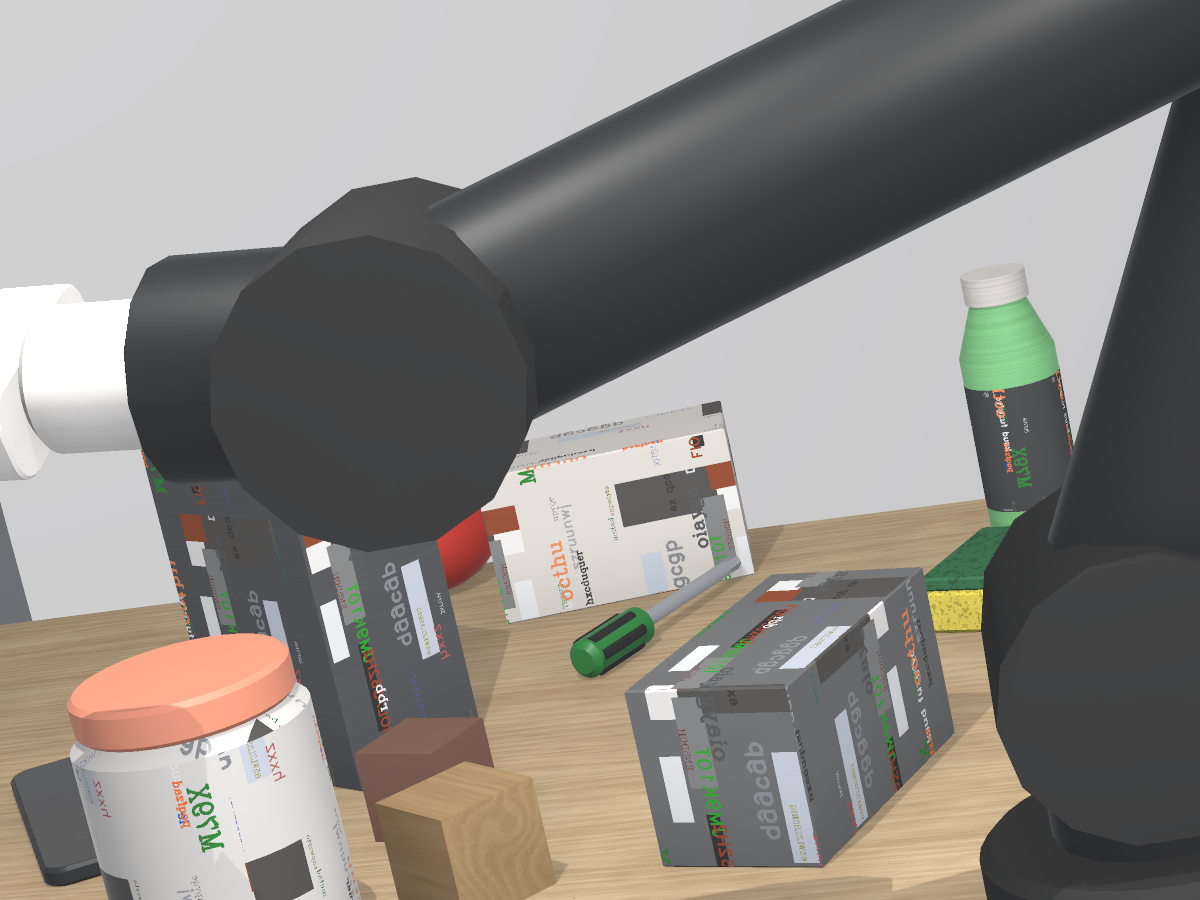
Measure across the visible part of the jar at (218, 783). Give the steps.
Actual span ≈ 8.6 cm
Edge pixels: (86, 816), (325, 757)
Span in pixels = √((325 − 86)² + (816 − 757)²) = 246 px
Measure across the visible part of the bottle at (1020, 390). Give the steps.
Actual span ≈ 4.4 cm
Edge pixels: (967, 401), (1061, 383)
Span in pixels = √((1061 − 967)² + (401 − 383)²) = 96 px
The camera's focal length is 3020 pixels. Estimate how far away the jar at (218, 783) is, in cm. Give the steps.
Depth = focal length × actual span / span in pixels = 3020 × 8.6 / 246 = 105.6 cm
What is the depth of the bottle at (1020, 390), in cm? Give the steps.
Depth = focal length × actual span / span in pixels = 3020 × 4.4 / 96 = 138.4 cm
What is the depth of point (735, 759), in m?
1.082
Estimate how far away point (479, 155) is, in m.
4.014
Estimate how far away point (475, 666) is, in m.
1.405
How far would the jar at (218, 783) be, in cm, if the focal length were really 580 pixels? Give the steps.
Depth = focal length × actual span / span in pixels = 580 × 8.6 / 246 = 20.3 cm
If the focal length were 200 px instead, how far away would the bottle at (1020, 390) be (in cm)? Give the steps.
Depth = focal length × actual span / span in pixels = 200 × 4.4 / 96 = 9.2 cm
